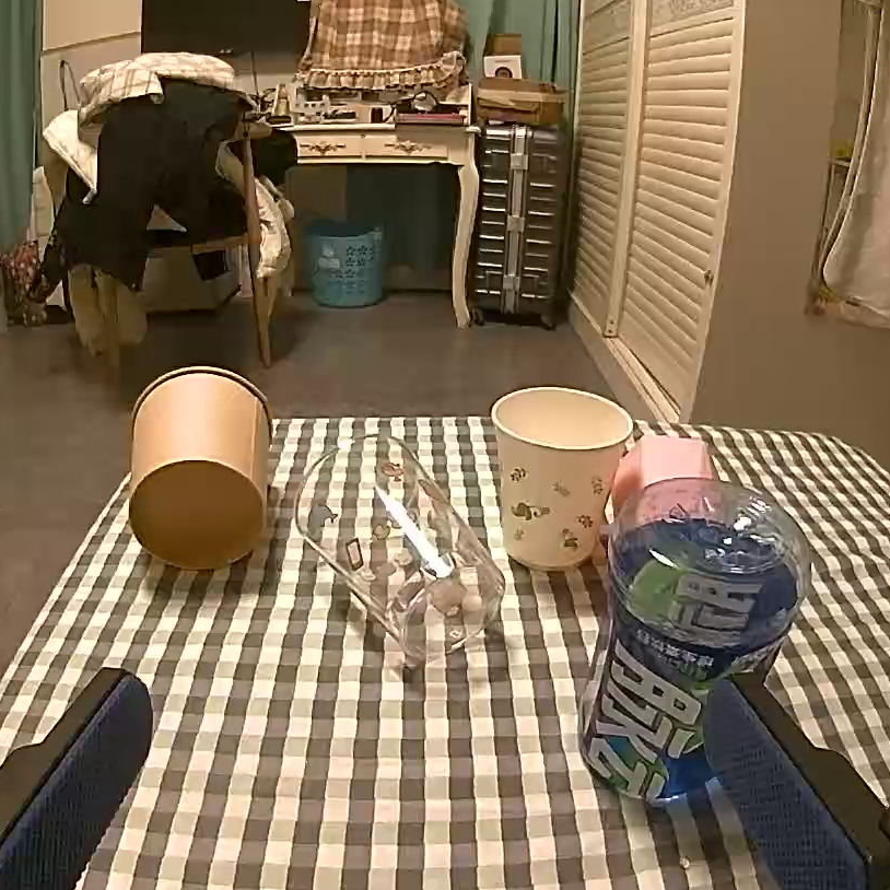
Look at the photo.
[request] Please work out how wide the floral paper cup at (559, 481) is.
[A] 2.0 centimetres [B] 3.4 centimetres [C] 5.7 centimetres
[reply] [C] 5.7 centimetres
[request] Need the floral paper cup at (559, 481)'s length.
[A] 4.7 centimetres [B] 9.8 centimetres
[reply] [B] 9.8 centimetres
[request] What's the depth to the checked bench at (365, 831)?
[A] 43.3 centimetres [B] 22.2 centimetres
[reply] [B] 22.2 centimetres
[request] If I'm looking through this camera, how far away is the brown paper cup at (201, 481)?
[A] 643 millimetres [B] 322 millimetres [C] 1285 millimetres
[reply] [B] 322 millimetres
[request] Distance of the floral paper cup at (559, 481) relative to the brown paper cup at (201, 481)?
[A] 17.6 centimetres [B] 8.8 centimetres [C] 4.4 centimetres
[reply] [A] 17.6 centimetres
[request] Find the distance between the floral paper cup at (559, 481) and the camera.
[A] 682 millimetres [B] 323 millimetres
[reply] [B] 323 millimetres
